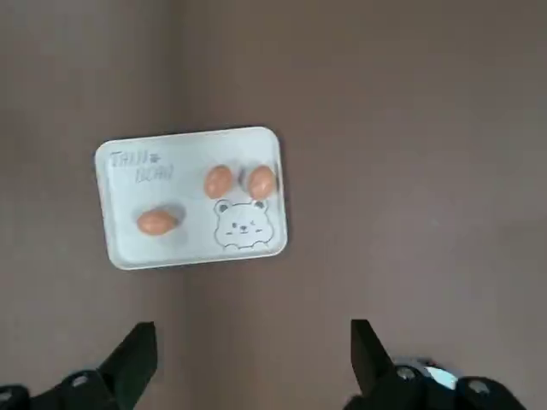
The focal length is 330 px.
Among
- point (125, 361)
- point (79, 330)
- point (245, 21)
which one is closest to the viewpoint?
point (125, 361)

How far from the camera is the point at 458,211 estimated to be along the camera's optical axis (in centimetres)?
58.3

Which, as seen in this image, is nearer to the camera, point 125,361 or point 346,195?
point 125,361

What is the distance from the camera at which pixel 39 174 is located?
0.56 m

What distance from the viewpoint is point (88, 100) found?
1.806 feet

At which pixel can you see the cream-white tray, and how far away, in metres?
(184,248), 0.576 metres

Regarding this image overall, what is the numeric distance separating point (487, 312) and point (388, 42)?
1.682 ft

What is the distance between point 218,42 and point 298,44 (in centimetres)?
13.4

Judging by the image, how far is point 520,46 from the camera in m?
0.56

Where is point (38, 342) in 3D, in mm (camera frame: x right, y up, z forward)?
(-418, -241, 582)

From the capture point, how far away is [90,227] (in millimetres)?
569

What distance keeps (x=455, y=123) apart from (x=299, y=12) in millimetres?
327

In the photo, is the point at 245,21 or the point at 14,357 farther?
the point at 14,357

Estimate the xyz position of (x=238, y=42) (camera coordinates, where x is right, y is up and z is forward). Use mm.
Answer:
(-59, 274, 548)

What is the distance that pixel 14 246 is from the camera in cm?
56.7

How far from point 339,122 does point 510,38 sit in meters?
0.32

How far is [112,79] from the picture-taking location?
548mm

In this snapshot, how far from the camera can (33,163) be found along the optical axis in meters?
0.56
